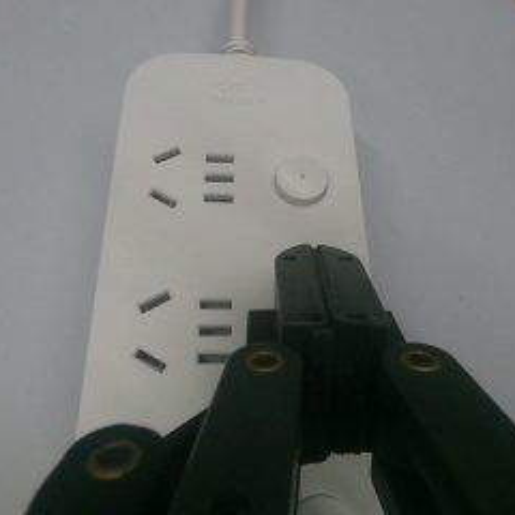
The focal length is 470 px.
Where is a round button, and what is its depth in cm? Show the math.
Pixel: (301, 181)
Endpoints: (275, 181), (327, 181)
Size in pixels = 327 - 275 = 52 px
Real size ~ 1.4 cm
Depth = focal length * real size / size in pixels = 470 * 1.4 / 52 = 12.7 cm
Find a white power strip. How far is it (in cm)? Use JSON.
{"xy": [183, 215], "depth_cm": 12.0}
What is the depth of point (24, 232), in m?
0.148
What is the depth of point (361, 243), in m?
0.121
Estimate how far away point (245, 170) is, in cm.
12.7
